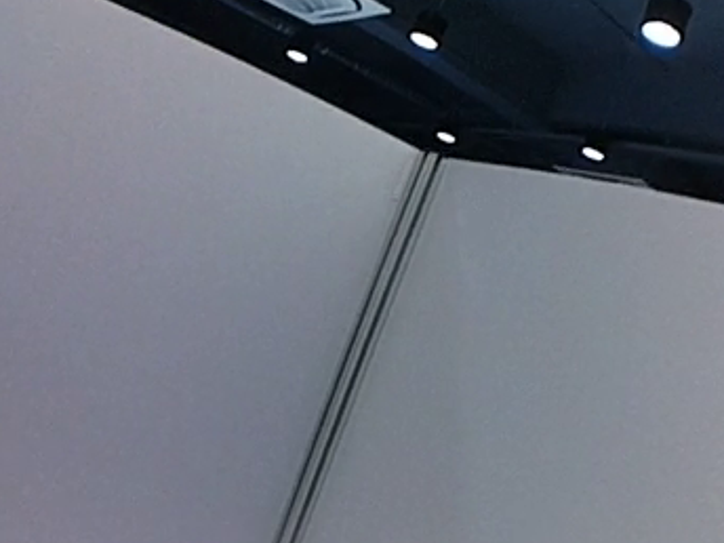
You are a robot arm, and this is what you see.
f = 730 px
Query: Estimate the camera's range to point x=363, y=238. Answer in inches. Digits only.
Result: 40.8
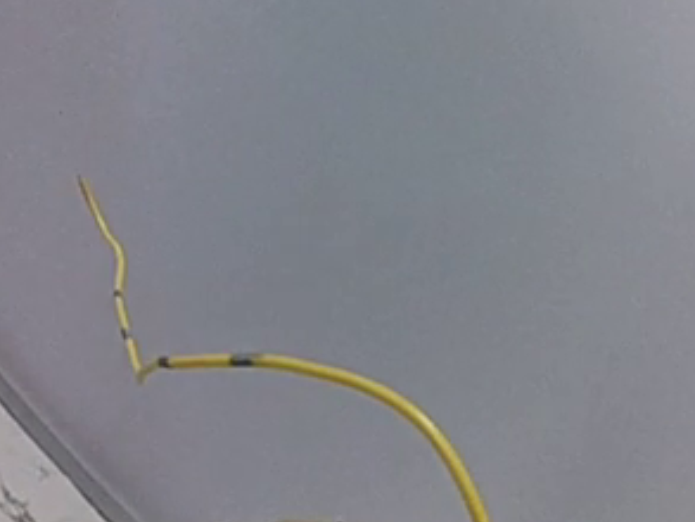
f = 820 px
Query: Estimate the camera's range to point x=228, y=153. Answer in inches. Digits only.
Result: 24.8
